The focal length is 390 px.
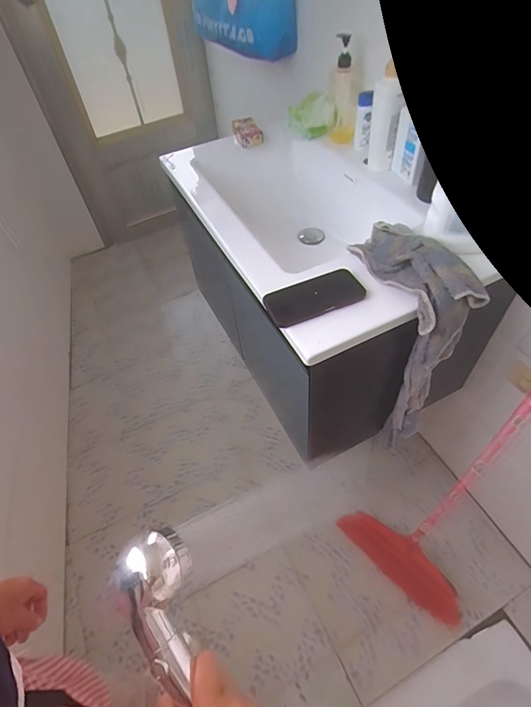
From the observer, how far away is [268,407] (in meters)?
1.491

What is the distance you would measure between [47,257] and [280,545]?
5.611 feet

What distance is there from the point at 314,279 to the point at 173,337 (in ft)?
3.923

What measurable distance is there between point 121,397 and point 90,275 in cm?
77.2

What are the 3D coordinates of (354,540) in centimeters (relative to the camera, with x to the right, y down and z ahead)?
(26.5, 55.7, 114.9)

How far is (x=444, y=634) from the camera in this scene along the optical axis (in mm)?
1030

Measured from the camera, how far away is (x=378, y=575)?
3.646 feet

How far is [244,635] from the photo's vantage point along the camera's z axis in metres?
1.068

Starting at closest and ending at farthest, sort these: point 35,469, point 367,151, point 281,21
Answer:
point 367,151 < point 281,21 < point 35,469

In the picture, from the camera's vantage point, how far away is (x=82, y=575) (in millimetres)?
1184

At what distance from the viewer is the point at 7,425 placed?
113.2cm

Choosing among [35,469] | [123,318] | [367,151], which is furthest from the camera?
[123,318]

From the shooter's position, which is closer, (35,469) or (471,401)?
(471,401)

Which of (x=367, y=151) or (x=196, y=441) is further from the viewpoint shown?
(x=196, y=441)

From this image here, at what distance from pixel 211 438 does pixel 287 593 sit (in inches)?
21.92

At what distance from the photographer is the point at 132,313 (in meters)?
1.863

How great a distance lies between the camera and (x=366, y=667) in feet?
3.323

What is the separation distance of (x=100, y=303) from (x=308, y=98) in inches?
52.48

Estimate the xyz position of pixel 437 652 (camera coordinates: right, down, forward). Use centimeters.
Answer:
(45.5, 78.9, 102.0)

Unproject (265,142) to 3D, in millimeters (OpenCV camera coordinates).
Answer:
(1, -565, 1033)

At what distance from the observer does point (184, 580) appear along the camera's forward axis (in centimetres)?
37.5

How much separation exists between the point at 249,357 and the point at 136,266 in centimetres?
109.4

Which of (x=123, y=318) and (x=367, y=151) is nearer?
(x=367, y=151)
